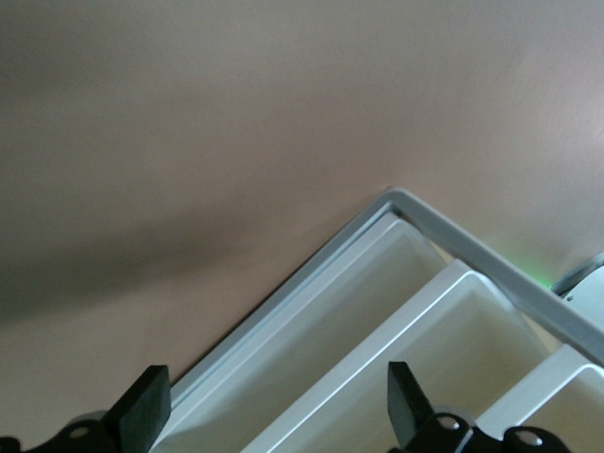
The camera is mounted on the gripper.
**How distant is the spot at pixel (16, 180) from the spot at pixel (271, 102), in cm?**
Roughly 12 cm

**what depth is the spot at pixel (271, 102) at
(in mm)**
Roughly 193 mm

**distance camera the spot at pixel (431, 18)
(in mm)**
Roughly 210 mm

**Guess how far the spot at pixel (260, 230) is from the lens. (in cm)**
Roughly 24 cm

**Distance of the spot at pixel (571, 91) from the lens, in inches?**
Roughly 12 in

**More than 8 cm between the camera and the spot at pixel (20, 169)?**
Yes

